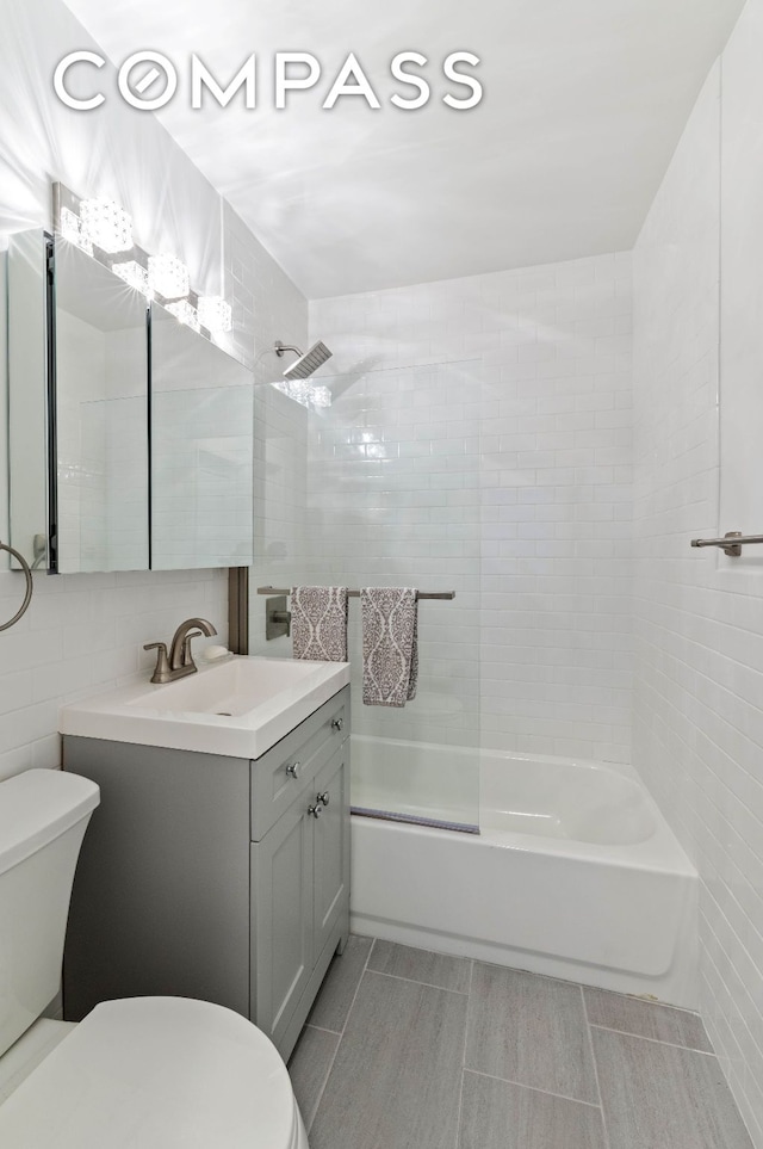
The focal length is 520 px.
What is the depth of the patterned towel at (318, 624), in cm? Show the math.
Edges: (320, 586), (320, 661)
Actual span ≈ 28.3 cm
Span in the image = 661 - 586 = 75 px
Distance from the camera = focal length × actual span / span in the image = 520 × 28.3 / 75 = 196.2 cm
